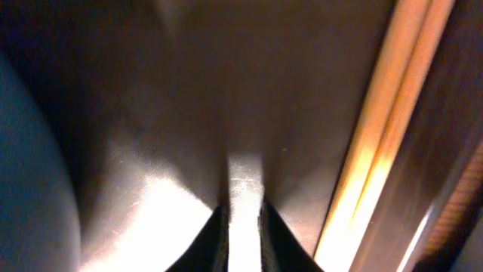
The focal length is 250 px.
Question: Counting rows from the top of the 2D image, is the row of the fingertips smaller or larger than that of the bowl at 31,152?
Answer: Larger.

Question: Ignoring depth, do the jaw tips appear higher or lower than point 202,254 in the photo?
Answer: Higher.

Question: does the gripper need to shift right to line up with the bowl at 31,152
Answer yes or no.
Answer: No.

